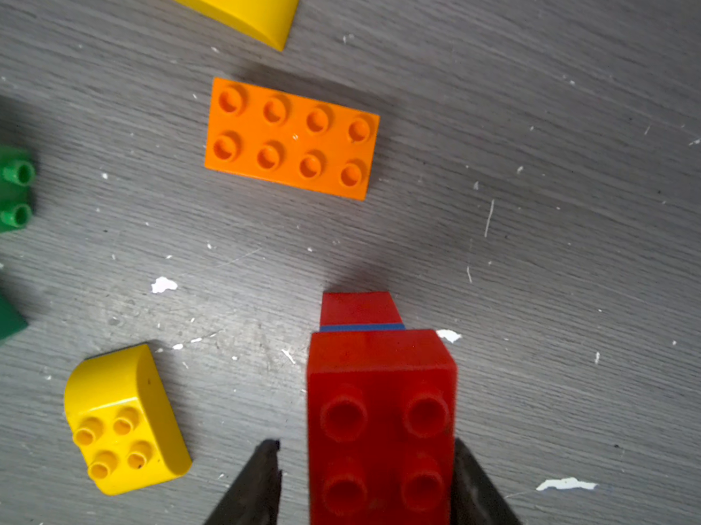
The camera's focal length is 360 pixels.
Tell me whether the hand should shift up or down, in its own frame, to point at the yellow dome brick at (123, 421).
For pointing at the yellow dome brick at (123, 421), the required vertical shift in the end effector's frame is down.

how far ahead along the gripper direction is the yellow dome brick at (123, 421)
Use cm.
The yellow dome brick at (123, 421): 4.2 centimetres.

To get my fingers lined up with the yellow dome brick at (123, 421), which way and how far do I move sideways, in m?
Roughly 0.104 metres left for the yellow dome brick at (123, 421).

